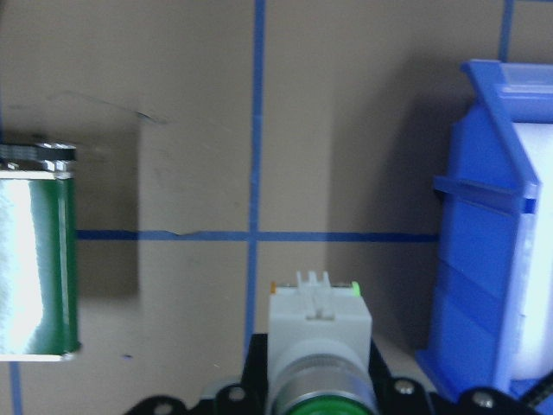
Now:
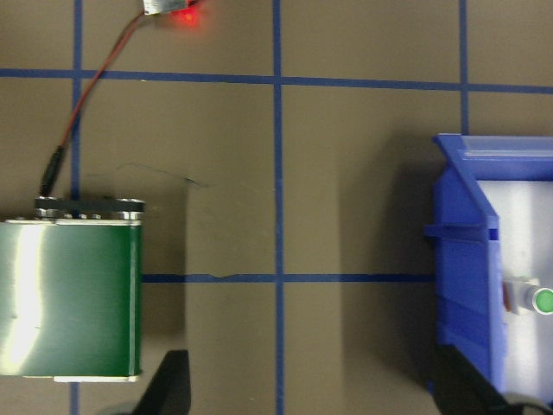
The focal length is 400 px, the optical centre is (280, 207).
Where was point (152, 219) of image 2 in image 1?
[95, 163]
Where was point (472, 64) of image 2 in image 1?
out of view
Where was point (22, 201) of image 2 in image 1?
out of view
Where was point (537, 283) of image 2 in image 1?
out of view
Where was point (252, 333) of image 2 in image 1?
[222, 297]
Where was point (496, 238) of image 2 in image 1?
[532, 211]
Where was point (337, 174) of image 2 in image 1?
[330, 109]
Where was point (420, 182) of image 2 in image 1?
[436, 122]
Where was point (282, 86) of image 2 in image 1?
out of view
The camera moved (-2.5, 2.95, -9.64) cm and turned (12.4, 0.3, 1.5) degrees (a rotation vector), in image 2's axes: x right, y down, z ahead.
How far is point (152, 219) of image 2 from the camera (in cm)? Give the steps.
Match in image 1: (95, 163)
Lens distortion: small
Corrected for the turn = (95, 163) rotated by (-12.4, -0.3, -1.5) degrees = (92, 255)
Disparity in x = 92 - 152 = -60 px
Pixels from centre = 92 - 280 = -188 px
Depth = (focal length * move right - pixels from centre * move ahead) / disparity = (400 * (-2.5) - (-188) * (-9.64)) / (-60) = (-1000 - 1812.32) / (-60) = -2812.32 / (-60) = 46.9 cm
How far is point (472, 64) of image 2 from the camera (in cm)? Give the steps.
Match in image 1: out of view, so can't triangulate
Depth by eye ≈ 50.4 cm
